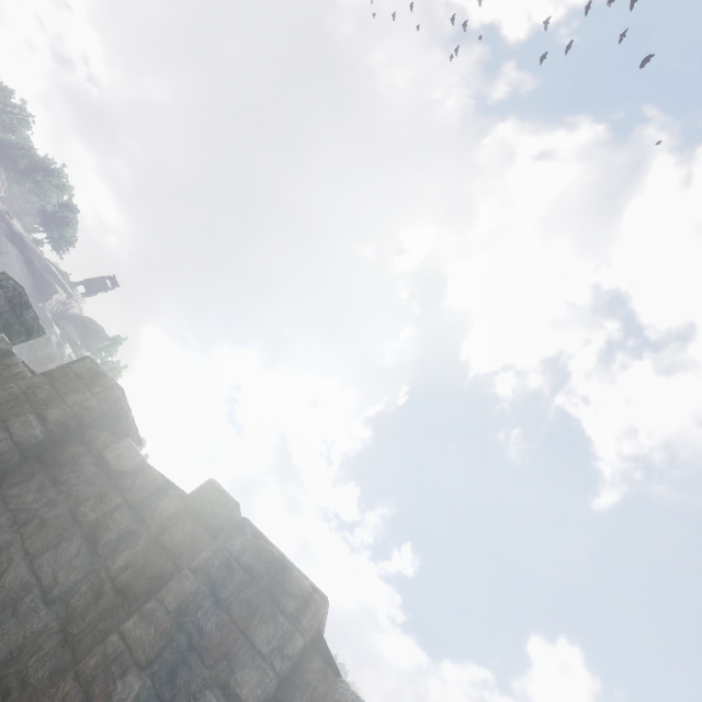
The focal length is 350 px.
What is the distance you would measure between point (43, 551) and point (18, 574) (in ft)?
0.81

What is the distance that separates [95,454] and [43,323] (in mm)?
69719

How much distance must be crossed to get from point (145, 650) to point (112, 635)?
0.33m

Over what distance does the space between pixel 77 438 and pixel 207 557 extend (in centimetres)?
303

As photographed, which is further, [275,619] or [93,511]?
[93,511]

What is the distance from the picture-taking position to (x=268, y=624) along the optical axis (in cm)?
312

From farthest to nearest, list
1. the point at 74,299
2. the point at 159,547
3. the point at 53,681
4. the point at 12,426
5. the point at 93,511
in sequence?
the point at 74,299
the point at 12,426
the point at 93,511
the point at 159,547
the point at 53,681

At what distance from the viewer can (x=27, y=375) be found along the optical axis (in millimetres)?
6035

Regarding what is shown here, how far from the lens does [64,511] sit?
4164 mm

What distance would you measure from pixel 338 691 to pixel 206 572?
1.57 meters

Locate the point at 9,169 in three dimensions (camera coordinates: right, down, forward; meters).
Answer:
(-65.34, -34.72, 67.12)

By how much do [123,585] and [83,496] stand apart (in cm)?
136

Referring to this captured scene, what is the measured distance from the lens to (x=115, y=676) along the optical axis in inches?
109

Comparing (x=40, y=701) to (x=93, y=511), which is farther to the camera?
(x=93, y=511)

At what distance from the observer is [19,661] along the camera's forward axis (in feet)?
10.1

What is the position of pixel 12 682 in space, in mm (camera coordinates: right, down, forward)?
(-2849, 2793, 2955)

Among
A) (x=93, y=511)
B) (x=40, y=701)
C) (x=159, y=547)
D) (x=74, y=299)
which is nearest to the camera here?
(x=40, y=701)

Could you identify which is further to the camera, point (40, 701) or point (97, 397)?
point (97, 397)

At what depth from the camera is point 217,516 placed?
423 cm

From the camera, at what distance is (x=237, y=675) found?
111 inches

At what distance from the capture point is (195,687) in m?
2.75

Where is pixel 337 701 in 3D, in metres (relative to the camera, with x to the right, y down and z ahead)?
(-0.12, 3.01, 3.01)

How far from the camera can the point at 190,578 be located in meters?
3.36
